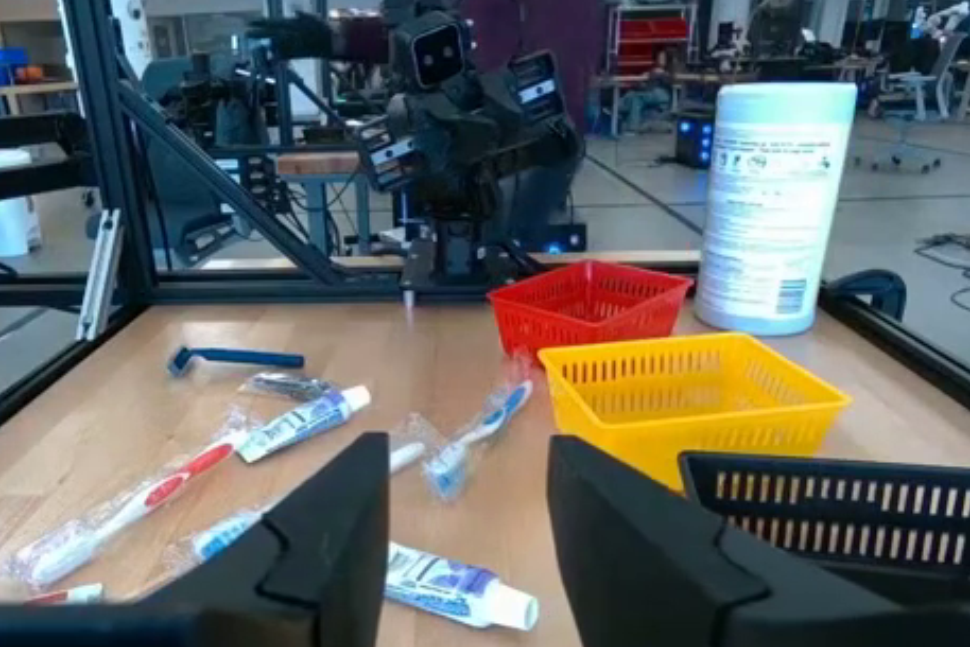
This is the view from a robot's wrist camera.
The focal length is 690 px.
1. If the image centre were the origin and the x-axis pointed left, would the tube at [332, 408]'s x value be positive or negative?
Positive.
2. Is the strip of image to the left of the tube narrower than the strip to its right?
Yes.
